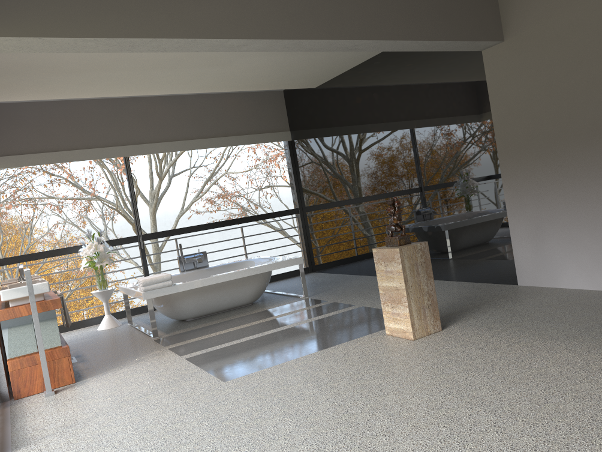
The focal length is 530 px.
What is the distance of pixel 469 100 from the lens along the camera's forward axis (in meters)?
5.37

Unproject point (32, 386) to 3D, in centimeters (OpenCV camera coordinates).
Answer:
(-211, 126, 421)

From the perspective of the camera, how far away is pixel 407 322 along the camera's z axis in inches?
157

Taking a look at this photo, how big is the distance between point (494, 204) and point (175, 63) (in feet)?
11.7

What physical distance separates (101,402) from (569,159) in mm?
4195

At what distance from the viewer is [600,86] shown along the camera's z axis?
4.22 meters

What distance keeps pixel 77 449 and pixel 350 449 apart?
1.58 meters

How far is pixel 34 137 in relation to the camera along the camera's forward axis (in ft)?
22.3

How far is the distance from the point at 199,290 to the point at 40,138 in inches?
118

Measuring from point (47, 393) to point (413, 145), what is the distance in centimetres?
446

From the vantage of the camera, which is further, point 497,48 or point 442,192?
point 442,192

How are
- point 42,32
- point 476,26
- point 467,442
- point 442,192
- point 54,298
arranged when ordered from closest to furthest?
point 467,442 → point 42,32 → point 54,298 → point 476,26 → point 442,192

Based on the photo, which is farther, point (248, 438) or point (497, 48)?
point (497, 48)

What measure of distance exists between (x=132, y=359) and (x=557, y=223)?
158 inches

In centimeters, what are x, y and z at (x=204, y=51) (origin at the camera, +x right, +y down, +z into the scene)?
(-68, -123, 374)

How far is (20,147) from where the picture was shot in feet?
22.1

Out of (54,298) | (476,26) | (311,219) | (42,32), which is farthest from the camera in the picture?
(311,219)

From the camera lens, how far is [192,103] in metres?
7.85

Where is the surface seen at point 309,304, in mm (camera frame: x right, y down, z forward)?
(92, 890, 6039)

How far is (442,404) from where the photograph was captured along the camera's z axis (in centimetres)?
276

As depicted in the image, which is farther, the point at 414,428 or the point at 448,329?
the point at 448,329

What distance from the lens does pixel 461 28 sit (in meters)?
4.64

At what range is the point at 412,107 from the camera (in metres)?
6.09
